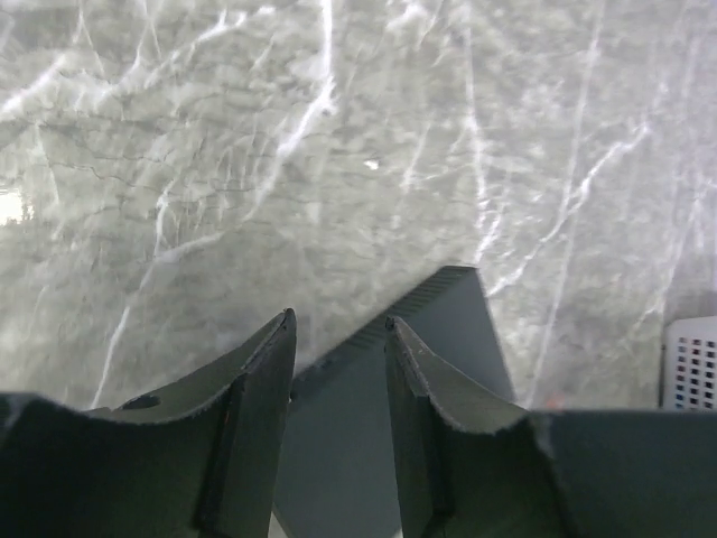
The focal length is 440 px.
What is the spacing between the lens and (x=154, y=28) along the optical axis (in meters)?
0.172

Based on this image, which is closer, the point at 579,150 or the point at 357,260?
the point at 357,260

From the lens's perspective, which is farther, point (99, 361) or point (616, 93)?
point (616, 93)

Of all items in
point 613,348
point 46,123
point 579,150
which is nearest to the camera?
point 46,123

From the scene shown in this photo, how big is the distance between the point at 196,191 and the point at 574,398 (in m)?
0.354

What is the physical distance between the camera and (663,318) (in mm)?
493

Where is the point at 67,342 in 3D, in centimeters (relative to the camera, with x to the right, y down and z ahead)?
(-10.6, 2.6, 16.0)

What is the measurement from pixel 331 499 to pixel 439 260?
0.147 metres

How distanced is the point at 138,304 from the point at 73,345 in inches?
1.04

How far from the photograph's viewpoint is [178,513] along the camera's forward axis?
61 mm

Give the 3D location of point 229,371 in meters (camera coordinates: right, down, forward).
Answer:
(-0.027, 0.021, 0.093)

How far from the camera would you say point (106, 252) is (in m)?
0.166

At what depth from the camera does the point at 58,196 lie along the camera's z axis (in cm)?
15.6

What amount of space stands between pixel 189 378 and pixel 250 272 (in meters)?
0.114

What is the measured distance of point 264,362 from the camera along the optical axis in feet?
0.333

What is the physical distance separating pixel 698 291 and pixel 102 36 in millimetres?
675

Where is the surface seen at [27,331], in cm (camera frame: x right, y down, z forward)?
(-11.6, 2.1, 15.2)

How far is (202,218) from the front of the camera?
0.612 feet

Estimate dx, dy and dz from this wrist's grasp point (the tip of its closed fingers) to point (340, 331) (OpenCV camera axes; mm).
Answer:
(-3, 13, 82)

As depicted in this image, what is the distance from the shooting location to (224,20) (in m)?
0.188

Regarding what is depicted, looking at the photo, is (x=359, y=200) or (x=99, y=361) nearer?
(x=99, y=361)

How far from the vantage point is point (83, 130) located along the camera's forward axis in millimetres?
160

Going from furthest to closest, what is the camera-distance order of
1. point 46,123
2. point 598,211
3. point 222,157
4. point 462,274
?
point 598,211, point 462,274, point 222,157, point 46,123

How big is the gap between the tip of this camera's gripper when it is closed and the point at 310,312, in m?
0.073

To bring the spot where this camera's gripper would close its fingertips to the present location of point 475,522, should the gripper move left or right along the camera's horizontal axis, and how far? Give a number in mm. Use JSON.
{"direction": "right", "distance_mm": 20}

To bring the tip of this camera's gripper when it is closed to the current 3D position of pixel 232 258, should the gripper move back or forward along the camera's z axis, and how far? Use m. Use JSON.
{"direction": "forward", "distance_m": 0.046}

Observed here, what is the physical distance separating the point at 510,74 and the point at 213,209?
0.774 feet
